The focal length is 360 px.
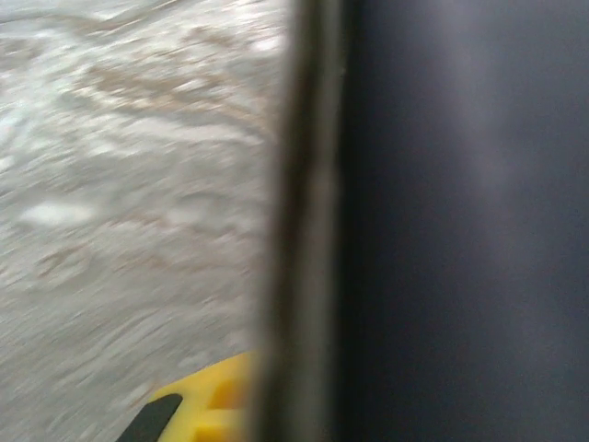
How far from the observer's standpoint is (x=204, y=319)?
0.14 m

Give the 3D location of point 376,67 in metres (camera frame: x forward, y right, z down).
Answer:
(0.214, 0.046, -0.092)

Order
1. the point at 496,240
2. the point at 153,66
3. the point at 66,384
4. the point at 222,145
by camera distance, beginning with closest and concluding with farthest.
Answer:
the point at 66,384 → the point at 496,240 → the point at 222,145 → the point at 153,66

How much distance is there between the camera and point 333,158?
7.19 inches

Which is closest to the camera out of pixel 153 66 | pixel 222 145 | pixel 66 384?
pixel 66 384

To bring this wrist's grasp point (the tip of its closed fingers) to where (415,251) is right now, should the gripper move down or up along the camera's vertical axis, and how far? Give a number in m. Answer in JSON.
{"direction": "up", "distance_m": 0.022}

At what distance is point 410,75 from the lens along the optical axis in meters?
0.21

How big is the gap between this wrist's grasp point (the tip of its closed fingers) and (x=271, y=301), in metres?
0.06

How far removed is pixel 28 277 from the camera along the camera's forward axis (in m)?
0.15

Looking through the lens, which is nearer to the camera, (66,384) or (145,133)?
(66,384)

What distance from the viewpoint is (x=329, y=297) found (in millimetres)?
150

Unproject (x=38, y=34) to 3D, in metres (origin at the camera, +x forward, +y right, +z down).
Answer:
(0.220, -0.161, -0.115)

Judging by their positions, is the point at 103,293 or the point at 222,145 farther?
the point at 222,145

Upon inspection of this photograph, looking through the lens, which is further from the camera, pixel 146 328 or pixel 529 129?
pixel 529 129

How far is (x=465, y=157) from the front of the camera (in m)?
0.19

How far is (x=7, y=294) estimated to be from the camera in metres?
0.15

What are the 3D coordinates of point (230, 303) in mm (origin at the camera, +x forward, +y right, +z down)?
(148, -28, 34)

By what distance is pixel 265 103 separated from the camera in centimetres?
19.9

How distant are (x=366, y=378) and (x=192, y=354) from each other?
9.0cm

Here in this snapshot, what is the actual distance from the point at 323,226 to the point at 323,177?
2.7 cm

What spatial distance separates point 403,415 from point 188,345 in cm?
10.4

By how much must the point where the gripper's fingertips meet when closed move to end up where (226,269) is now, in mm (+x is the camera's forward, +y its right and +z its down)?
(62, -32, -15)

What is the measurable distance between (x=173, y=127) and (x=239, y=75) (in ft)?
0.17

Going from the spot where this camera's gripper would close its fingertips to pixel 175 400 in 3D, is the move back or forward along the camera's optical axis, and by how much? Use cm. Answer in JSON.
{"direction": "back", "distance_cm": 3.1}

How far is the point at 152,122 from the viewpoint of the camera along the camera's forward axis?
0.19m

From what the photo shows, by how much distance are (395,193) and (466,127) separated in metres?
0.06

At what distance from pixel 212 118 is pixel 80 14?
12.8cm
